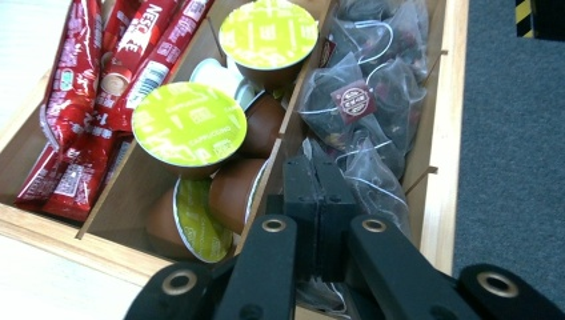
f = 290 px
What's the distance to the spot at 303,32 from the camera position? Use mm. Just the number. 155
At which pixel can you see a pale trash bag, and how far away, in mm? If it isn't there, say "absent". absent
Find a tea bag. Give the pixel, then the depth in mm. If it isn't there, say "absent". 377,183, 135 mm
